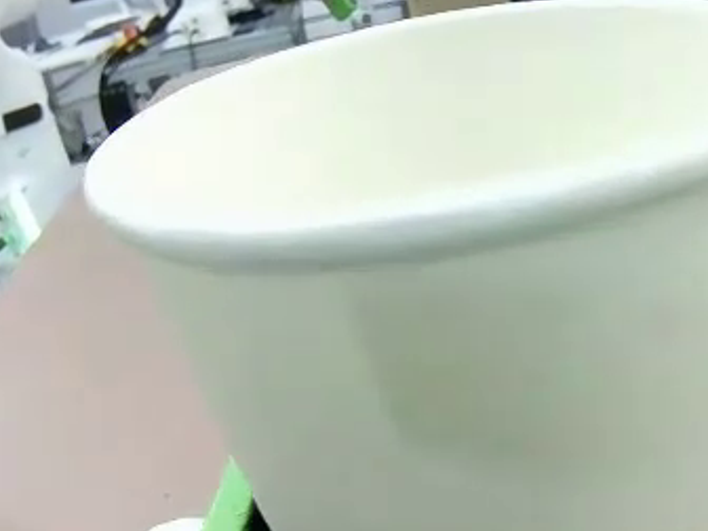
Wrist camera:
How much distance separates the camera from the surface at (x=551, y=487)?
A. 4.3 cm B. 7.0 cm
B. 7.0 cm
How much more remote from the camera is the surface at (x=127, y=43) than the surface at (x=5, y=331)?
A. 198.1 cm B. 349.7 cm C. 1089.7 cm D. 617.3 cm
A. 198.1 cm
The surface at (x=26, y=209) or the surface at (x=83, y=47), which one's closer?
A. the surface at (x=83, y=47) B. the surface at (x=26, y=209)
B. the surface at (x=26, y=209)
What depth does the camera see the surface at (x=20, y=17) at?
A. 275.3 cm B. 91.5 cm C. 158.7 cm
B. 91.5 cm
